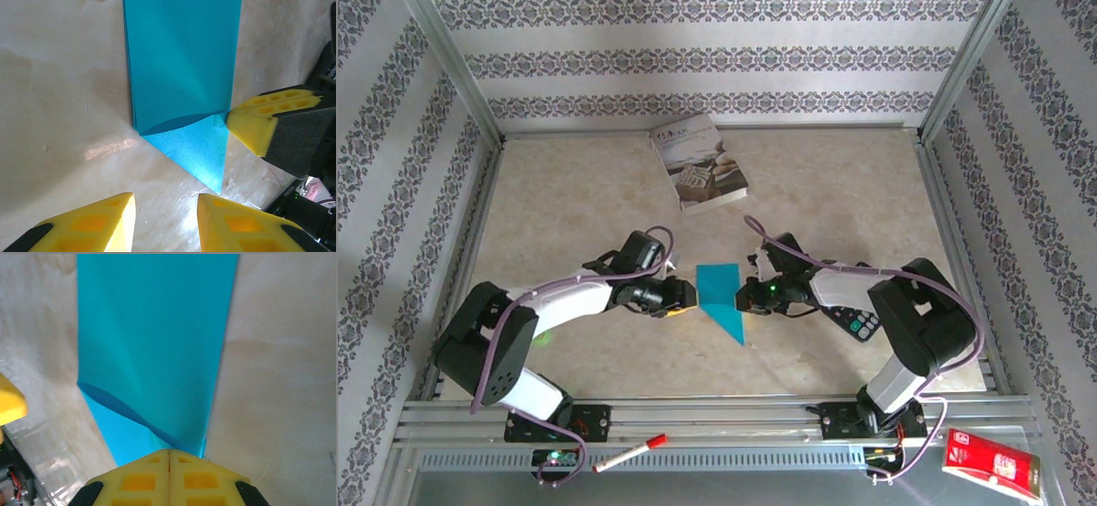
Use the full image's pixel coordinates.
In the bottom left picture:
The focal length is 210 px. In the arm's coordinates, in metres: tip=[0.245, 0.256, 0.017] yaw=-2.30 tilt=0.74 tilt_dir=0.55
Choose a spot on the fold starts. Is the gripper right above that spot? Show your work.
Fold starts: pixel (123, 407)
Where the gripper would land: (179, 452)
Offset right in the image ≈ -0.040 m
Offset up in the image ≈ 0.012 m
Image right, in the arm's axes = (cos(yaw), sin(yaw)) = (cos(-2.30), sin(-2.30)) = (-0.666, -0.746)
Image up, in the arm's axes = (-sin(yaw), cos(yaw)) = (0.746, -0.666)
Move = offset right × image right + offset up × image up = -0.040 × (-0.666, -0.746) + 0.012 × (0.746, -0.666) = (0.036, 0.022) m
Target = tip + move = (0.245, 0.256) + (0.036, 0.022) = (0.281, 0.278) m
Length of the move = √(0.036² + 0.022²) = 0.042 m
Lined up (within 0.02 m)? 0.042 ≥ 0.02, so no
